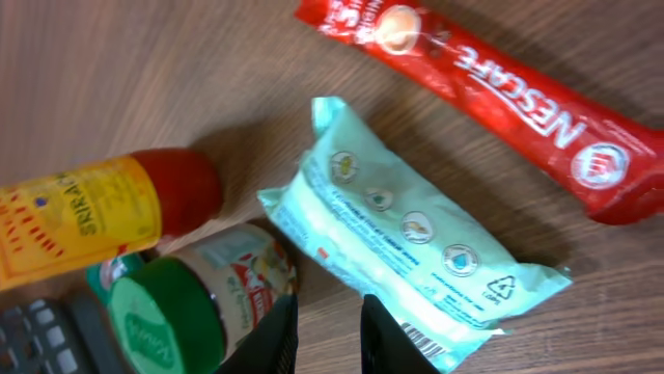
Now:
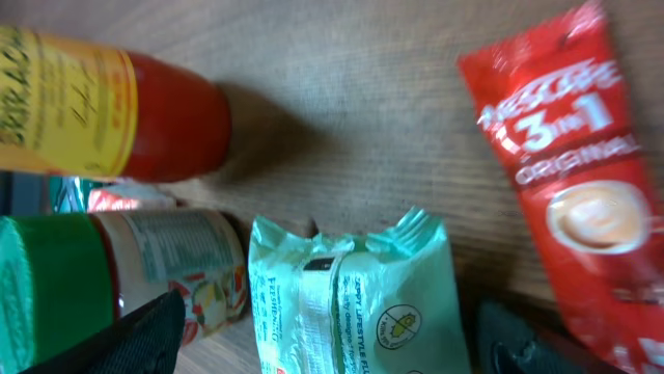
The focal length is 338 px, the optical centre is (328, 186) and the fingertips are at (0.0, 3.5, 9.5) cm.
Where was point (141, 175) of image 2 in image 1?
[175, 226]
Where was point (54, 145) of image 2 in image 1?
[113, 224]
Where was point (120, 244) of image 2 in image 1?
[189, 258]
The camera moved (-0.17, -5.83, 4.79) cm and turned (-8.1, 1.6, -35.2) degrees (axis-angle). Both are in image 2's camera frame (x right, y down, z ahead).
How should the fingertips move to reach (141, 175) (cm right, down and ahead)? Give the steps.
In image 1: (175, 226)
Lens distortion: small
With the camera's turn undone = (175, 226) rotated by (8.1, -1.6, 35.2) degrees = (181, 80)
Shift in y = 80 − 175 = -95 px
Pixels from centre = 80 − 186 = -106 px
Depth = (focal length × move down − pixels from centre × move ahead) ÷ shift = (338 × (-5.83) − (-106) × 4.79) ÷ (-95) = (-1970.54 − (-507.74)) ÷ (-95) = -1462.8 ÷ (-95) = 15.4 cm
Right of the camera = (x − centre x) × depth ÷ focal length = (141 − 328) × 15.4 ÷ 338 = -8.5 cm
Down from the camera = (y − centre y) × depth ÷ focal length = (175 − 186) × 15.4 ÷ 338 = -0.5 cm
Offset = (right, down, depth) − fingertips = (-8.5, -0.5, 15.4) − (0.0, 3.5, 9.5) = (-8.5, -4.0, 5.9) cm
Between the fingers? no
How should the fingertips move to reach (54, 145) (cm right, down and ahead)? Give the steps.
In image 1: (113, 224)
Lens distortion: small
With the camera's turn undone = (113, 224) rotated by (8.1, -1.6, 35.2) degrees = (128, 40)
Shift in y = 40 − 145 = -105 px
Pixels from centre = 40 − 186 = -146 px
Depth = (focal length × move down − pixels from centre × move ahead) ÷ shift = (338 × (-5.83) − (-146) × 4.79) ÷ (-105) = (-1970.54 − (-699.34)) ÷ (-105) = -1271.2 ÷ (-105) = 12.1 cm
Right of the camera ≈ -10.0 cm
Down from the camera ≈ -1.5 cm
Offset = (right, down, depth) − fingertips = (-10.0, -1.5, 12.1) − (0.0, 3.5, 9.5) = (-10.0, -5.0, 2.6) cm
Between the fingers? no
